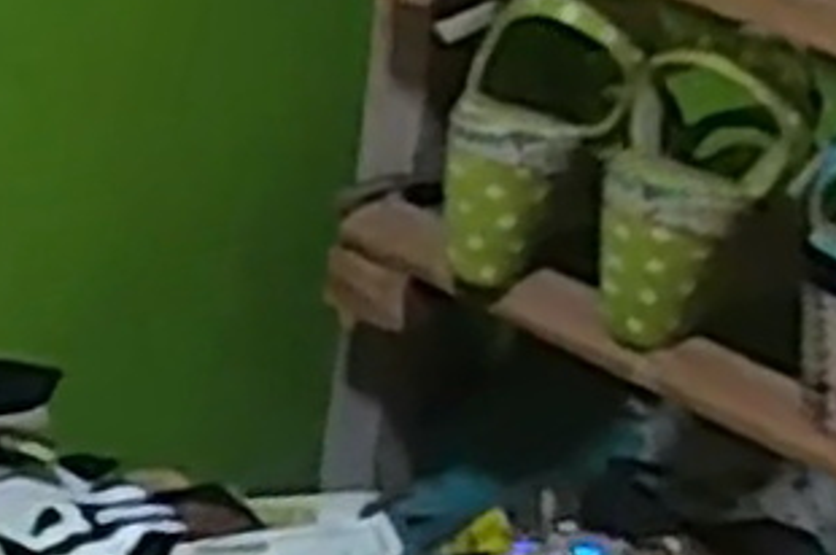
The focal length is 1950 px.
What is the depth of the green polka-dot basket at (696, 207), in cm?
90.5
